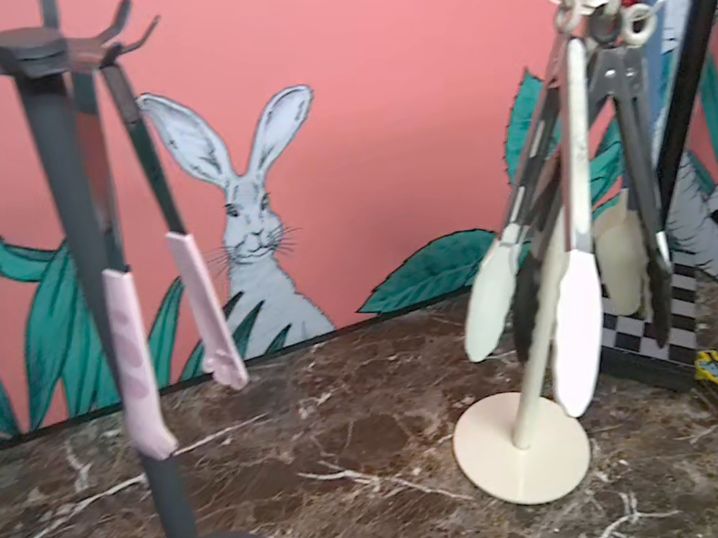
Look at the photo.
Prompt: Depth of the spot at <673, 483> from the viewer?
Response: approx. 55.1 cm

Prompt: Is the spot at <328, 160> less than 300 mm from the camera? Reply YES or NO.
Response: NO

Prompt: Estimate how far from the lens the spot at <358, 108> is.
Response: approx. 71.5 cm

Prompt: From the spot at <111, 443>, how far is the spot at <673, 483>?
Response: approx. 55.6 cm

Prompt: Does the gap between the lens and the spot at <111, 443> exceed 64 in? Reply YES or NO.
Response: NO

